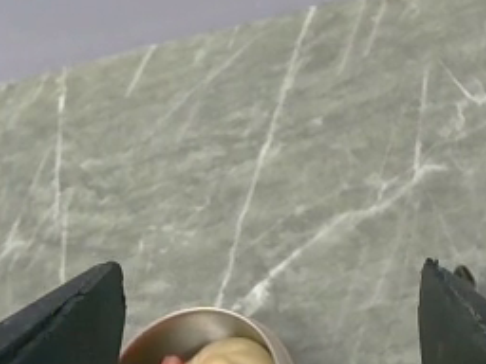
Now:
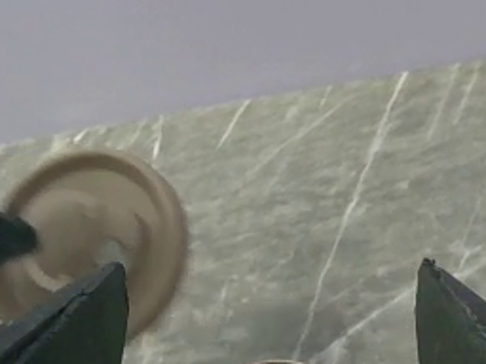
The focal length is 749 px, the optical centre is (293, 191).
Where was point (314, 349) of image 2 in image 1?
[236, 295]
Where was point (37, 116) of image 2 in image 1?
out of view
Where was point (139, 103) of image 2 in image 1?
[39, 56]
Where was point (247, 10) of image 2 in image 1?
out of view
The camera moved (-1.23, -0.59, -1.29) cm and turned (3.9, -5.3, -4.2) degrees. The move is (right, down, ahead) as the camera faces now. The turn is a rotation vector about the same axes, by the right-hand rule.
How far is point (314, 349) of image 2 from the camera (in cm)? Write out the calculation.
In image 1: (236, 295)
Lens distortion: small
Without the rotation = (236, 295) rotated by (-3.9, 5.3, 4.2) degrees = (296, 345)
Parallax in x = 296 - 314 = -18 px
Pixels from centre = 296 - 293 = 3 px
Depth = (focal length * move right - pixels from centre * move ahead) / parallax = (749 * (-1.23) - 3 * (-1.29)) / (-18) = (-921.27 - (-3.87)) / (-18) = -917.4 / (-18) = 51.0 cm
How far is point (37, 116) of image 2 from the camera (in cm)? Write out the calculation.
In image 1: out of view, so can't triangulate
Depth ≈ 76.9 cm
